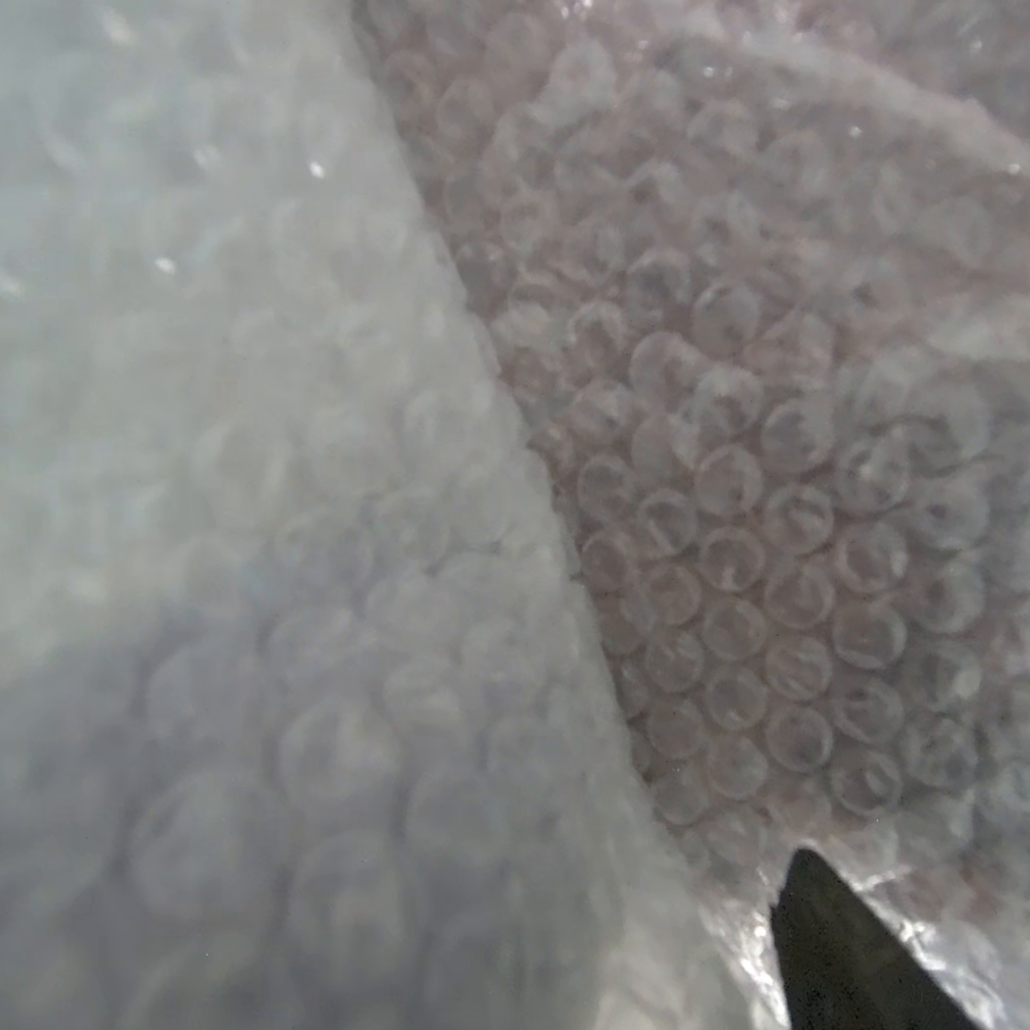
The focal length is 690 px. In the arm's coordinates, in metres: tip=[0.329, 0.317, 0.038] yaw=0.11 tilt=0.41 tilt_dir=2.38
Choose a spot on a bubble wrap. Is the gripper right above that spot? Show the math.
Bubble wrap: at (722, 266)
Going straight down, the gripper lands at: (574, 786)
Error right in the image ≈ 0.021 m
Error up in the image ≈ 0.079 m
Image right, in the arm's axes = (cos(yaw), sin(yaw)) = (cos(0.11), sin(0.11)) = (0.994, 0.110)
Image up, in the arm's axes = (-sin(yaw), cos(yaw)) = (-0.110, 0.994)
Move = error right × image right + error up × image up = 0.021 × (0.994, 0.110) + 0.079 × (-0.110, 0.994) = (0.012, 0.081) m
Target = tip + move = (0.329, 0.317) + (0.012, 0.081) = (0.341, 0.398) m
Distance to move = √(0.012² + 0.081²) = 0.082 m
Lined up (within 0.02 m)? 0.082 ≥ 0.02, so no
